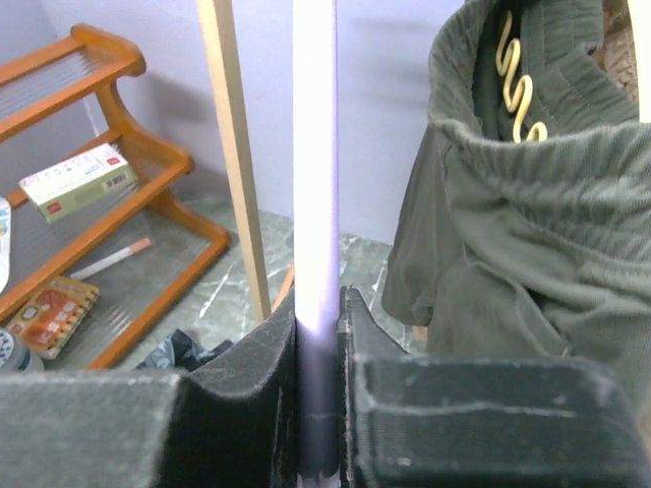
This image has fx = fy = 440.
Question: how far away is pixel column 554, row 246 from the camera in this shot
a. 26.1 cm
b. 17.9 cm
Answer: b

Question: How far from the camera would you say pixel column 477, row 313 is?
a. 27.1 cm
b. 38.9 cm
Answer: a

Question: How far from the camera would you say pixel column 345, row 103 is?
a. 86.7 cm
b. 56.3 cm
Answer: b

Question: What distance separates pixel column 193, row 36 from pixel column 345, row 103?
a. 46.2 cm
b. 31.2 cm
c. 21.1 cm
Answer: c

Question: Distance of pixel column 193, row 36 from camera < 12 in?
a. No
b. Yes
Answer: a

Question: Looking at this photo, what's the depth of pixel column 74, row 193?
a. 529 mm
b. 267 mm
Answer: a

